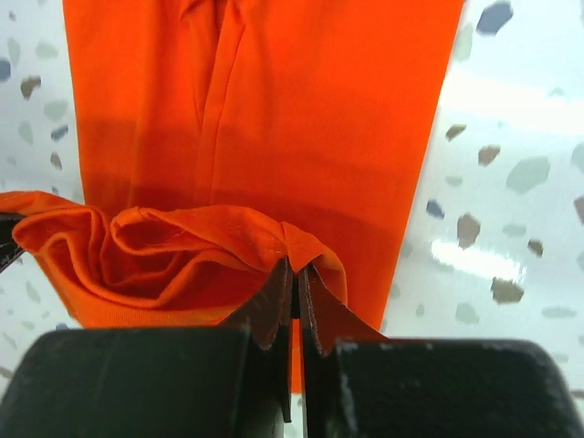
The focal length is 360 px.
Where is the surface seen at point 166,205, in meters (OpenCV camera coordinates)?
(-0.082, -0.012, 0.220)

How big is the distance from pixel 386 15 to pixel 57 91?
0.21 metres

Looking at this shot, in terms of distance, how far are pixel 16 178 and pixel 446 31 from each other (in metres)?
0.29

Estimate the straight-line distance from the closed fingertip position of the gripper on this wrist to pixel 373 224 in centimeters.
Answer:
6.7

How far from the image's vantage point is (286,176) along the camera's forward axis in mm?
201

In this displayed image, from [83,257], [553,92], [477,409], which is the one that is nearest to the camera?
[477,409]

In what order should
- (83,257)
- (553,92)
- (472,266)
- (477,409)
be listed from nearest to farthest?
(477,409) → (83,257) → (553,92) → (472,266)

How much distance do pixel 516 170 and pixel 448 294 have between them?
7.7 centimetres

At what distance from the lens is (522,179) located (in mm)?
181

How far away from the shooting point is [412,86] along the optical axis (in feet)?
0.58

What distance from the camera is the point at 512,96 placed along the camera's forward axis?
172mm

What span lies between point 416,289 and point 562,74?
129 millimetres

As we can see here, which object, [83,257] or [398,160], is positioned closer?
[83,257]

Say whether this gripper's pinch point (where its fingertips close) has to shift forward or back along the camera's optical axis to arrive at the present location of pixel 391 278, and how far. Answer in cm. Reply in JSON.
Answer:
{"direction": "forward", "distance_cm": 5.7}

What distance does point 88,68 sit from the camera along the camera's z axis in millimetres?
213

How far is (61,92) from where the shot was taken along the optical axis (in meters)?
0.23

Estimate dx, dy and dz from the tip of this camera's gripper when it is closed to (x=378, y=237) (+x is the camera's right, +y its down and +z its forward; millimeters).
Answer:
(45, -11, 50)

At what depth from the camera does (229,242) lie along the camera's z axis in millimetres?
143

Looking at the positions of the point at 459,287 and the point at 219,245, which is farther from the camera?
the point at 459,287

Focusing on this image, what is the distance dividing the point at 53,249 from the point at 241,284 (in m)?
0.08

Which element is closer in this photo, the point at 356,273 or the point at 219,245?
the point at 219,245

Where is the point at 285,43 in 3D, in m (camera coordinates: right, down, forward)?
(-0.007, -0.094, 0.184)

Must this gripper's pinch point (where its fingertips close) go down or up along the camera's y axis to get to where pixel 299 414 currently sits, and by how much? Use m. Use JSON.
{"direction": "down", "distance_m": 0.116}

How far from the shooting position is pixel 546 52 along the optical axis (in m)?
0.16

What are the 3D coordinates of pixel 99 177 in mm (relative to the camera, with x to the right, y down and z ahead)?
(-130, -31, 230)

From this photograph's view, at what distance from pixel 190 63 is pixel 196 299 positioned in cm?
13.2

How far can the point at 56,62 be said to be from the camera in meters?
0.22
